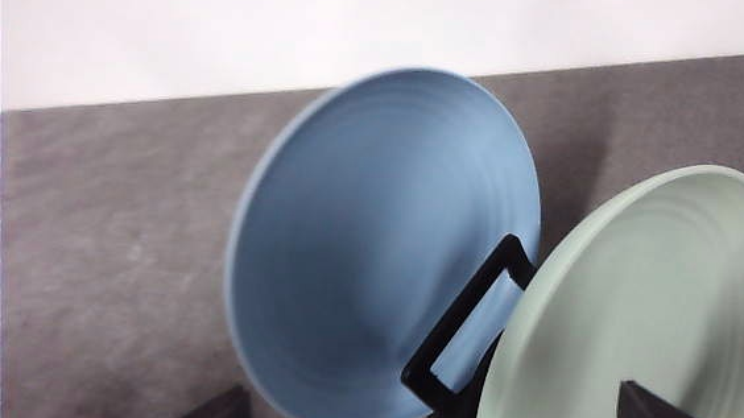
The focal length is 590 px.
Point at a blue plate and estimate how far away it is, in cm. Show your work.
Pixel: (385, 193)
Edge pixels: (266, 398), (481, 87)
Size in the image = √((481 − 266)² + (398 − 87)²) = 378 px
Actual size ≈ 19.5 cm
Depth = focal length × actual size ÷ size in the image = 590 × 19.5 ÷ 378 = 30.4 cm
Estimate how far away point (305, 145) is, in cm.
28.1
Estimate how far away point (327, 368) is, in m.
0.325
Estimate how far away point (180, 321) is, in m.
0.505
